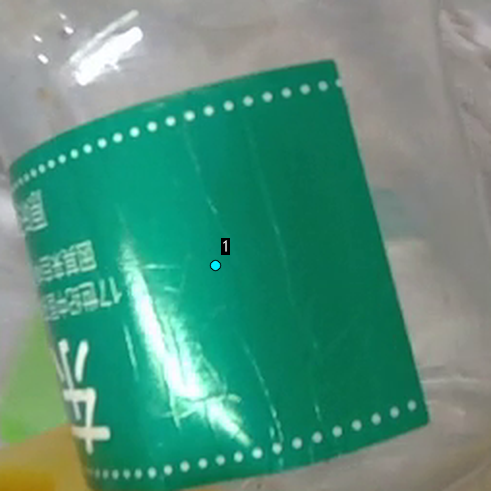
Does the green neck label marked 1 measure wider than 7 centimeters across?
No.
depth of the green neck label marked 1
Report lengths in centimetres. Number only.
5.8
